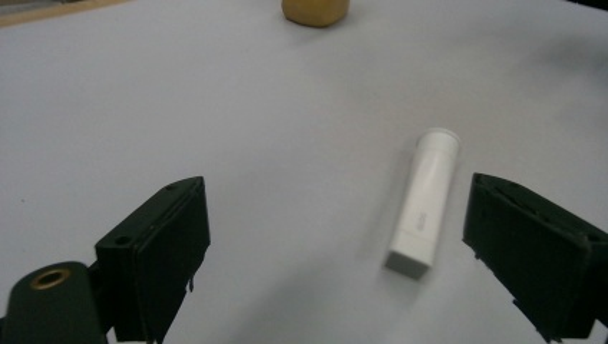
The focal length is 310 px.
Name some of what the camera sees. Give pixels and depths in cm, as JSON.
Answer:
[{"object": "white tube", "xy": [426, 201], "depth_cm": 15.6}]

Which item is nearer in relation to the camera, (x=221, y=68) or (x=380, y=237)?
(x=380, y=237)

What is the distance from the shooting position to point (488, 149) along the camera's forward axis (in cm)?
21.3

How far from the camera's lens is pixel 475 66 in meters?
0.289

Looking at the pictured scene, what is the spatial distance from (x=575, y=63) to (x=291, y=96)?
28.3 centimetres

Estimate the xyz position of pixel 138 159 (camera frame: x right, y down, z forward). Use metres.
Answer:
(-0.104, -0.008, 0.195)

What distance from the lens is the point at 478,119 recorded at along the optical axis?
0.773 feet

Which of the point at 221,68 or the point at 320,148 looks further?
the point at 221,68

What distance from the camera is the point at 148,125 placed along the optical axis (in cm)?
21.7

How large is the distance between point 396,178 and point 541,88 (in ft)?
0.604

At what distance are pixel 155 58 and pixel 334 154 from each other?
192 millimetres

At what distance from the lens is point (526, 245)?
2.80 inches

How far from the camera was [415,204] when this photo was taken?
0.154m

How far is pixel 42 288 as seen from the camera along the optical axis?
57 millimetres

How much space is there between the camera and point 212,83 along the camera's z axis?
9.98 inches

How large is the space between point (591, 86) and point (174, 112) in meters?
0.354

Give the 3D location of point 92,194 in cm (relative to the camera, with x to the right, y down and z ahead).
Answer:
(-12.0, 1.2, 17.6)

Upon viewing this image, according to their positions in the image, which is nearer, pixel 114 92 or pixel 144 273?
pixel 144 273
